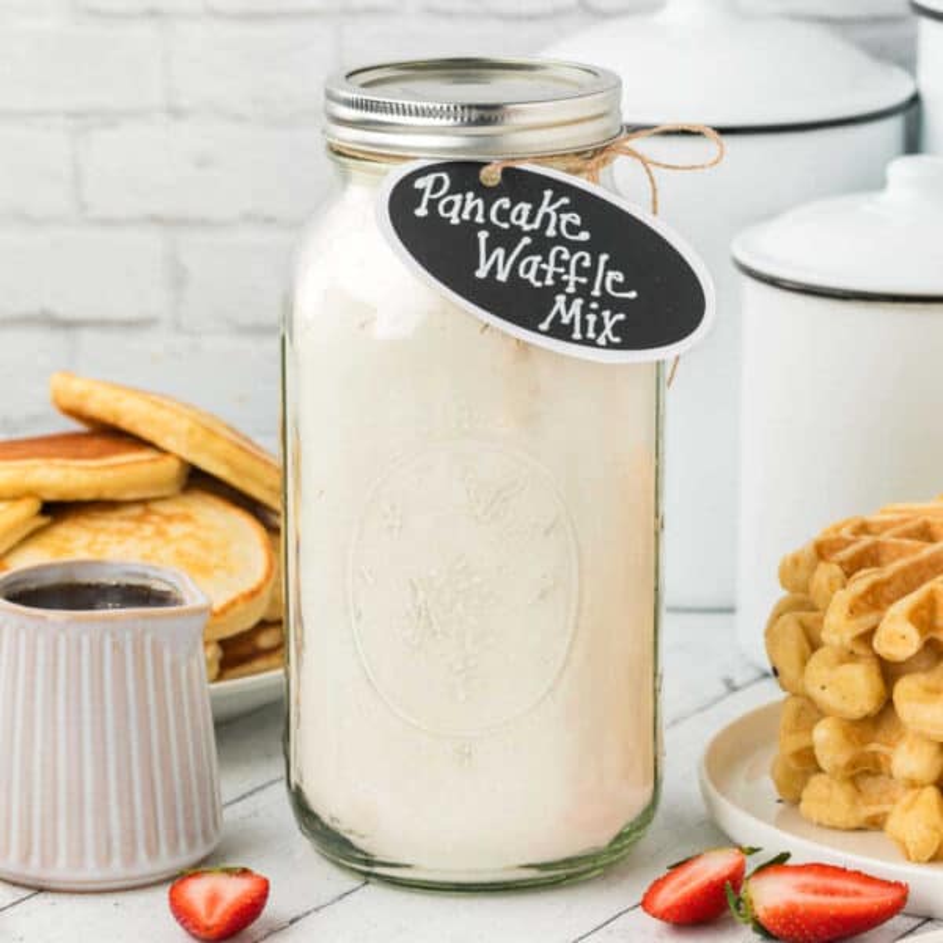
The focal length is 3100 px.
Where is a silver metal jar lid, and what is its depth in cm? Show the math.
Location: (473, 109)
Edges: (326, 109), (618, 106)
Size in pixels = √((618 − 326)² + (109 − 106)²) = 292 px
True size ≈ 8.6 cm
Depth = focal length × true size ÷ size in pixels = 3100 × 8.6 ÷ 292 = 91.3 cm
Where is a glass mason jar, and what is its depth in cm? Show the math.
Location: (465, 525)
Edges: (434, 60), (484, 884)
Size in pixels = √((484 − 434)² + (884 − 60)²) = 826 px
True size ≈ 25.0 cm
Depth = focal length × true size ÷ size in pixels = 3100 × 25.0 ÷ 826 = 93.8 cm
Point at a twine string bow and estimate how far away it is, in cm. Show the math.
Location: (635, 154)
Edges: (481, 170), (723, 157)
Size in pixels = √((723 − 481)² + (170 − 157)²) = 242 px
True size ≈ 7.3 cm
Depth = focal length × true size ÷ size in pixels = 3100 × 7.3 ÷ 242 = 93.5 cm
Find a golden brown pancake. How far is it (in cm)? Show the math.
Location: (173, 431)
Edges: (52, 377), (280, 480)
Size in pixels = √((280 − 52)² + (480 − 377)²) = 250 px
True size ≈ 9.0 cm
Depth = focal length × true size ÷ size in pixels = 3100 × 9.0 ÷ 250 = 111.6 cm
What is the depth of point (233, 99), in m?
1.393
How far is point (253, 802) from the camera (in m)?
1.052
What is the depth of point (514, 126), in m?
0.904
